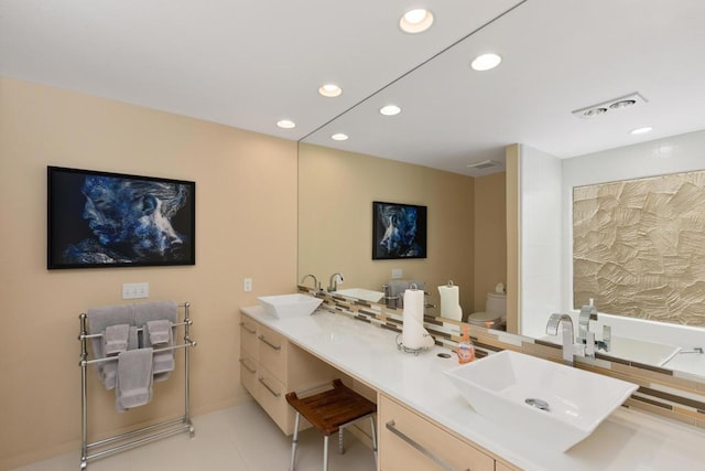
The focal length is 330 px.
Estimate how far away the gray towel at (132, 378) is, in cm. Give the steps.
Edges: (134, 349), (134, 407)
Actual size ≈ 36.5 cm
Size in pixels = 407 - 349 = 58 px
Depth = focal length × actual size / size in pixels = 330 × 36.5 / 58 = 207.7 cm
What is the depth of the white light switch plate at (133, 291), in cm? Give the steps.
Edges: (121, 291), (149, 290)
Actual size ≈ 19.7 cm
Size in pixels = √((149 - 121)² + (291 - 290)²) = 28 px
Depth = focal length × actual size / size in pixels = 330 × 19.7 / 28 = 232.2 cm
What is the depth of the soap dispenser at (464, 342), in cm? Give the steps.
Edges: (462, 327), (473, 361)
Actual size ≈ 16.1 cm
Size in pixels = √((473 - 462)² + (361 - 327)²) = 36 px
Depth = focal length × actual size / size in pixels = 330 × 16.1 / 36 = 147.6 cm
